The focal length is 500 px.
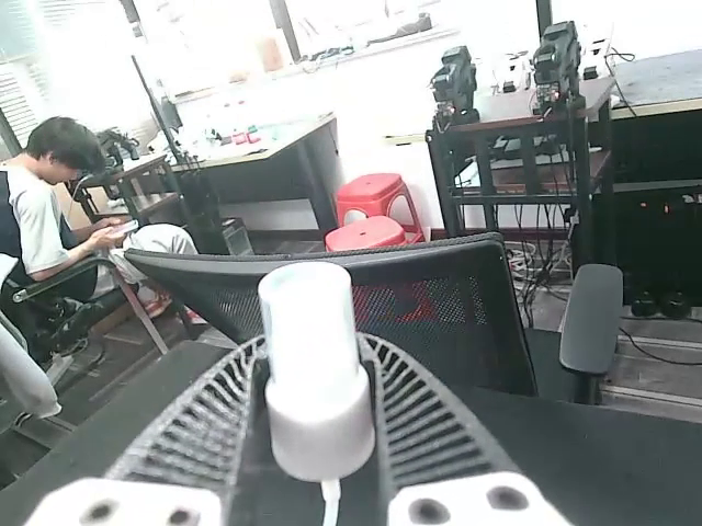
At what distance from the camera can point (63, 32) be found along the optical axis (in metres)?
2.41

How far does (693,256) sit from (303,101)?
1696 mm

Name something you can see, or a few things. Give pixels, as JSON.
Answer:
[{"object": "mesh chair", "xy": [439, 297]}]

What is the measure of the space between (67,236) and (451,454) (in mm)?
1983

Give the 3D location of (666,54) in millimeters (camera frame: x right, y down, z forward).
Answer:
(960, -606, 1486)

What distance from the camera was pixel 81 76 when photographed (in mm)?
2486

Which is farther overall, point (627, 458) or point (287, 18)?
point (287, 18)

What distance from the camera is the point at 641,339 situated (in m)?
1.44

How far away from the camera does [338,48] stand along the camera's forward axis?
7.113ft

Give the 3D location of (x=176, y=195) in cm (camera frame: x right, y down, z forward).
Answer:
(-70.6, -25.5, 208.3)

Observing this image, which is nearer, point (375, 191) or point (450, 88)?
point (450, 88)

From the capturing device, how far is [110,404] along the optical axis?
68.8cm

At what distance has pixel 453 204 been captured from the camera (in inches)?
52.59

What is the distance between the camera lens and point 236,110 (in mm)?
2615

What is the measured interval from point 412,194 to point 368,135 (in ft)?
1.11

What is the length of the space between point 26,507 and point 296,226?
209.3cm

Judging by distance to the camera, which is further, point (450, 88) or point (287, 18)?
point (287, 18)

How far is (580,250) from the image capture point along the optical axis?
1168mm
